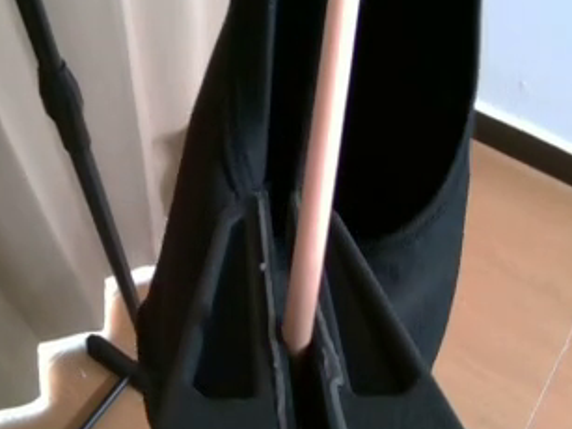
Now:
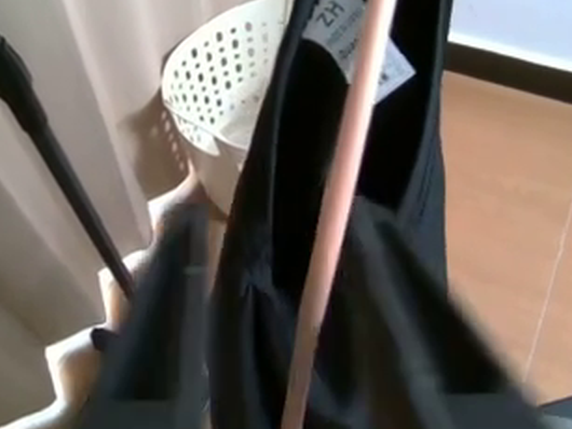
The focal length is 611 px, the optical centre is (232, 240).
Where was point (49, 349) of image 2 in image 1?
[43, 346]
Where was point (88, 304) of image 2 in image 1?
[89, 311]
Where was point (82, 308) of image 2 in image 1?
[83, 313]
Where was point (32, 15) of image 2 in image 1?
[94, 29]
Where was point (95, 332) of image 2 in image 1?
[91, 338]
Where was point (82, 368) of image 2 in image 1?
[70, 370]
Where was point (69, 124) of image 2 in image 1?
[108, 136]
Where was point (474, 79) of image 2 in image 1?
[511, 158]
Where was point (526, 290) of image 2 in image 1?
[524, 379]
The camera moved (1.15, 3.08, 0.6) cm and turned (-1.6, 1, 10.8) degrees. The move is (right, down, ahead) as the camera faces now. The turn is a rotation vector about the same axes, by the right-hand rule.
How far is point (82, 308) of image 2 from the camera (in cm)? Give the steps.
Same point in image 1: (83, 313)
Lens distortion: small
Corrected for the turn = (83, 313) rotated by (1.6, -1, -10.8) degrees = (87, 324)
Shift in y = 324 - 308 = 16 px
Pixels from centre = 324 - 240 = 84 px
Depth = (focal length × move down - pixels from centre × move ahead) / shift = (611 × 3.08 - 84 × 0.6) / 16 = (1881.88 - 50.4) / 16 = 1831.48 / 16 = 114.5 cm
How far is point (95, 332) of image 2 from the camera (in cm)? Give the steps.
Same point in image 1: (91, 338)
Lens distortion: small
Corrected for the turn = (91, 338) rotated by (1.6, -1, -10.8) degrees = (100, 347)
Shift in y = 347 - 332 = 15 px
Pixels from centre = 347 - 240 = 107 px
Depth = (focal length × move down - pixels from centre × move ahead) / shift = (611 × 3.08 - 107 × 0.6) / 15 = (1881.88 - 64.2) / 15 = 1817.68 / 15 = 121.2 cm
